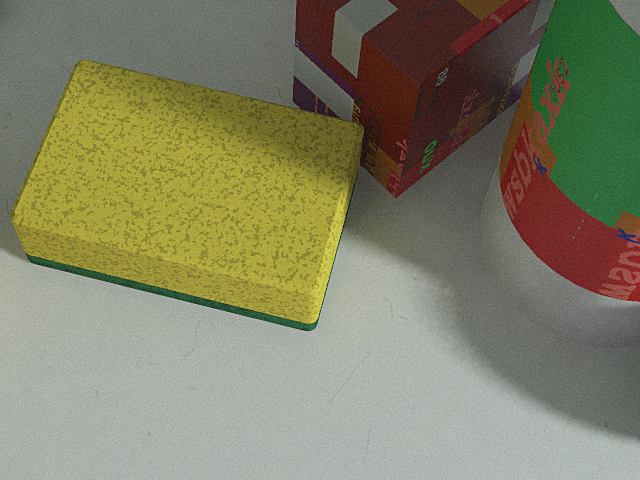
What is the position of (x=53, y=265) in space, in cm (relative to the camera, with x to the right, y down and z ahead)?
(-9.5, 0.9, 39.3)

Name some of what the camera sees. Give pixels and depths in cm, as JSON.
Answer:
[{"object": "sponge", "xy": [190, 193], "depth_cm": 37.5}]

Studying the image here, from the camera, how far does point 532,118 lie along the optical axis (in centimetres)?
33.1

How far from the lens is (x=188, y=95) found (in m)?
0.394

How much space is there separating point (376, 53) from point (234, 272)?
8.5 cm

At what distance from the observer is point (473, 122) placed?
1.372ft

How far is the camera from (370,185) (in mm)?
419

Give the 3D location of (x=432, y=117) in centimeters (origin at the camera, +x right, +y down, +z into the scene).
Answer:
(3.9, -4.2, 38.1)

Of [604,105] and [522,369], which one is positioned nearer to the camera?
[604,105]

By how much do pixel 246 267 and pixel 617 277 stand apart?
0.119 metres

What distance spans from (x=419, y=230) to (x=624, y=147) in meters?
0.128

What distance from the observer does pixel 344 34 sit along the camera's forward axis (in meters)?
0.369

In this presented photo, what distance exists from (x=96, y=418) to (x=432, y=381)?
0.116 meters

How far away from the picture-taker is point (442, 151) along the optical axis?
0.416 m

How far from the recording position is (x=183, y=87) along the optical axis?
0.395 m

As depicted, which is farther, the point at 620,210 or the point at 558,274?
the point at 558,274

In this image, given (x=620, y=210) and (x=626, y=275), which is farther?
(x=626, y=275)

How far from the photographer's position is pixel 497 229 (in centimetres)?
38.5
